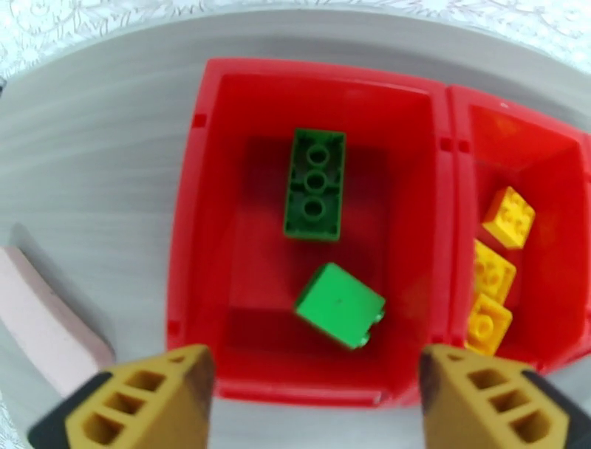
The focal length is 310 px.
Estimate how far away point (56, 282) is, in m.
0.185
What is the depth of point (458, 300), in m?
0.118
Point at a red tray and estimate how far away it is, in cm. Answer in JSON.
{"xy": [238, 275], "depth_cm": 19.1}
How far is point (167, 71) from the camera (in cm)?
21.2
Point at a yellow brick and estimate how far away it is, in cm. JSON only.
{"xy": [510, 216], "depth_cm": 18.1}
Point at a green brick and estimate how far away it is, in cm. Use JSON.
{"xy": [335, 303], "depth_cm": 16.1}
